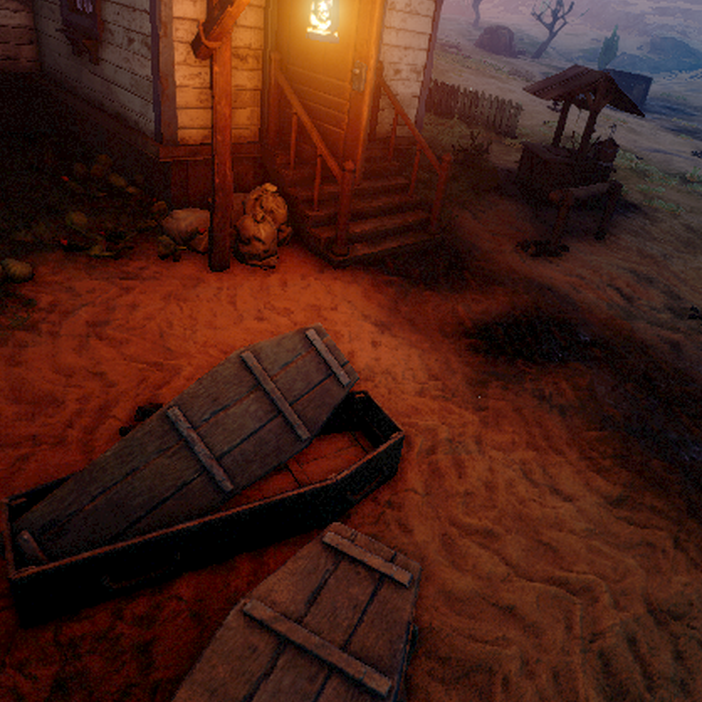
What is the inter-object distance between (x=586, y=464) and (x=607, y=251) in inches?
196

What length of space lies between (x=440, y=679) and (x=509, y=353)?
2.99 metres

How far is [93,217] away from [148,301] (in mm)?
1994

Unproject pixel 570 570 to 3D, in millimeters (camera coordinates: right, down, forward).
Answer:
(1263, 1237, 3085)

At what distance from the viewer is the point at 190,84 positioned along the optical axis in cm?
561

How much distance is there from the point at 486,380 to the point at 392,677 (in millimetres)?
2771

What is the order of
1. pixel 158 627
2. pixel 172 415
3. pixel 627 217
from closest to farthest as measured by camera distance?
pixel 158 627, pixel 172 415, pixel 627 217

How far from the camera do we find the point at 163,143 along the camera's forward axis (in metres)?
5.75

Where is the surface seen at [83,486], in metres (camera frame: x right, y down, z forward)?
(-1.29, 0.64, 2.85)

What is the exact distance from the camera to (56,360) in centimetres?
420

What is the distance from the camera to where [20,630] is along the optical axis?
2624 millimetres

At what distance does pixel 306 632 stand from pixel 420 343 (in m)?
3.02

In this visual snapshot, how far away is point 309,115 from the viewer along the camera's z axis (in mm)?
5836

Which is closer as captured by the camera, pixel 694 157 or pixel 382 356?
pixel 382 356

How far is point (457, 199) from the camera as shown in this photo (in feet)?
28.8

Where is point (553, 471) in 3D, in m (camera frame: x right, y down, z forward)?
(1.43, 0.83, 3.72)

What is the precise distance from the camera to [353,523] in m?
3.23

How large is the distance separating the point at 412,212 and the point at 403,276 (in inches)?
56.3

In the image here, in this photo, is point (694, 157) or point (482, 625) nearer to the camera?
point (482, 625)

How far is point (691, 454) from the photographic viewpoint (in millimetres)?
4019

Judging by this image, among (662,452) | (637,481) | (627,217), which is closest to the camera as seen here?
(637,481)

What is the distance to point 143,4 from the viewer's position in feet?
17.2

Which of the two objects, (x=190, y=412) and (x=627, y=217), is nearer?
(x=190, y=412)
